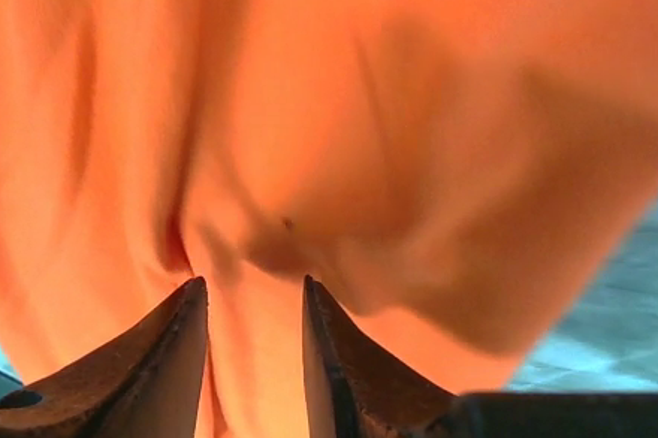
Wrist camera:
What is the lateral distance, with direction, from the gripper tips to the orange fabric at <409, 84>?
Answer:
Right: 3.1 cm.
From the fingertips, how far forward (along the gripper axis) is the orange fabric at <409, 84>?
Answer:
Approx. 0.9 cm.
